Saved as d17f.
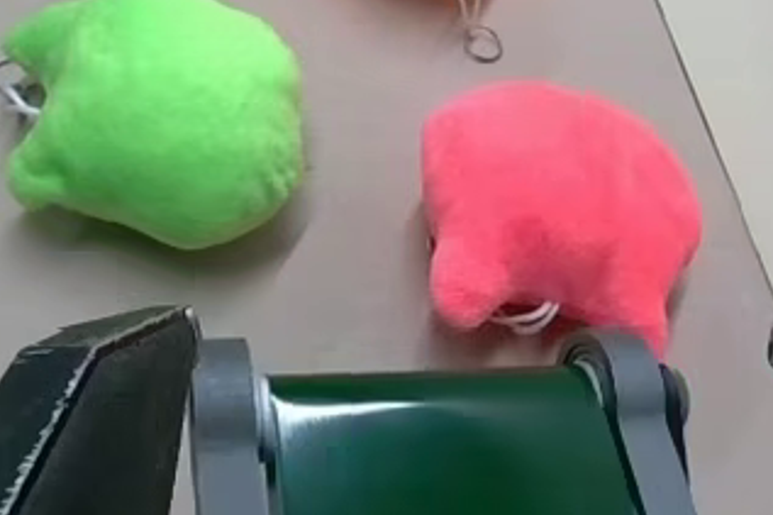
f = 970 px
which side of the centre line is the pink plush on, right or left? right
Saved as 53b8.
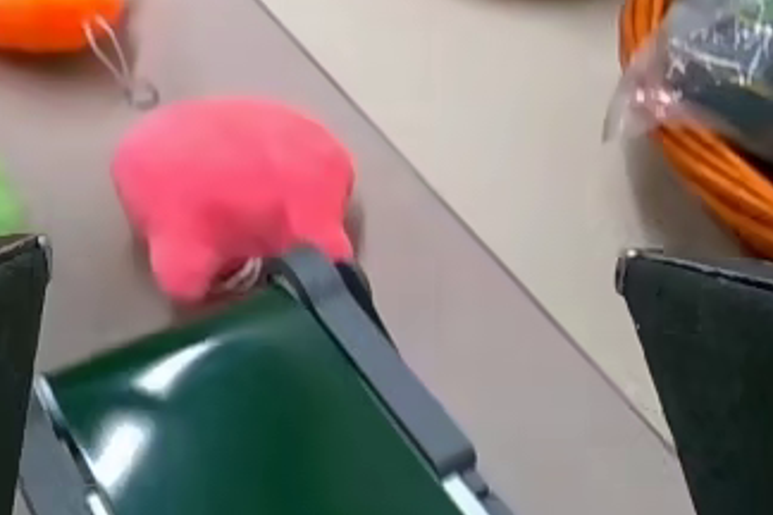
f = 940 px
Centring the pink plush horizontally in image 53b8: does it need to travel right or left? right
